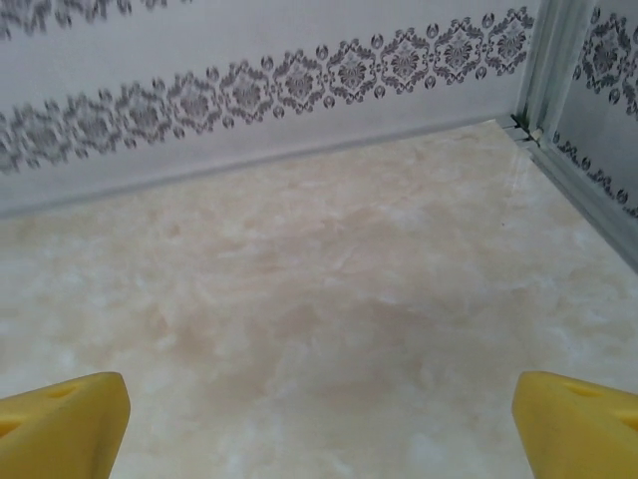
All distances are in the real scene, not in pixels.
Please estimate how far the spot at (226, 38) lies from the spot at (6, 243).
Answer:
327 millimetres
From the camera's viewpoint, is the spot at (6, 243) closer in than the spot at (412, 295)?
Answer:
nope
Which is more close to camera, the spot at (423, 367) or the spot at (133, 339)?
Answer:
the spot at (423, 367)
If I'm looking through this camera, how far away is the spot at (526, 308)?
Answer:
281 millimetres
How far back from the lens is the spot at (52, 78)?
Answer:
401 millimetres
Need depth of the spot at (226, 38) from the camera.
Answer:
396 millimetres
